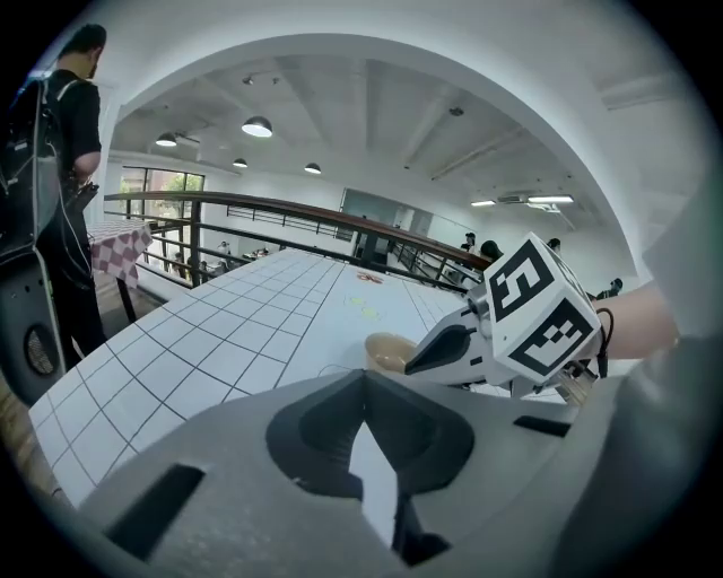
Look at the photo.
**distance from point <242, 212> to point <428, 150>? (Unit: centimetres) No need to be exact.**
730

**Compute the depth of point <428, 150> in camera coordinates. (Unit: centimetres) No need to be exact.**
388

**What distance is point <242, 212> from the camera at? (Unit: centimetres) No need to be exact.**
588

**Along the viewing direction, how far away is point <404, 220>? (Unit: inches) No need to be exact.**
251

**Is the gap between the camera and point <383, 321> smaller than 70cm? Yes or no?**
yes

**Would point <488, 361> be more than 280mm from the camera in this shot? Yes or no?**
no

